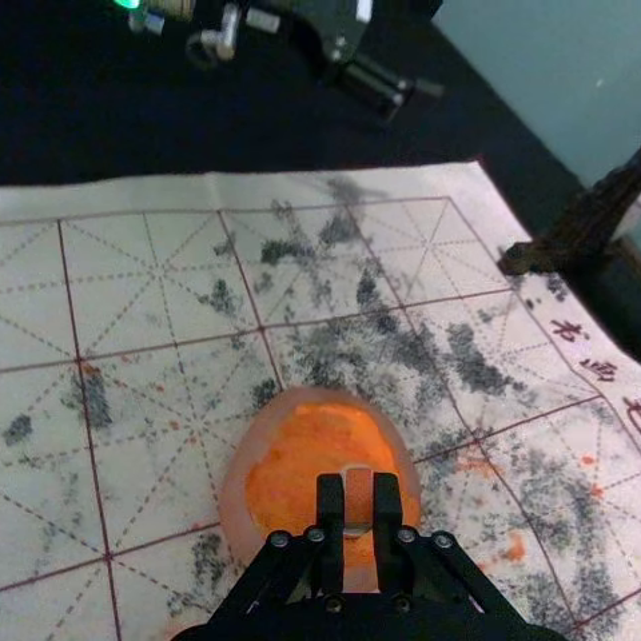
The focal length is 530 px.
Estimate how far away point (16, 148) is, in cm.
34.4
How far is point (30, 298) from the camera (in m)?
0.283
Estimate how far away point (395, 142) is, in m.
0.469
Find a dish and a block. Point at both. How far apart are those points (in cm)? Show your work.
Dish: at (242, 468), depth ≈ 24.1 cm
Block: at (358, 497), depth ≈ 15.2 cm
Offset in the image plane ≈ 5.1 cm
Depth offset = 24.1 − 15.2 = 8.9 cm
Straight-line distance = √(offset in the image plane² + depth offset²) = √(5.1² + 8.9²) = 10.3 cm
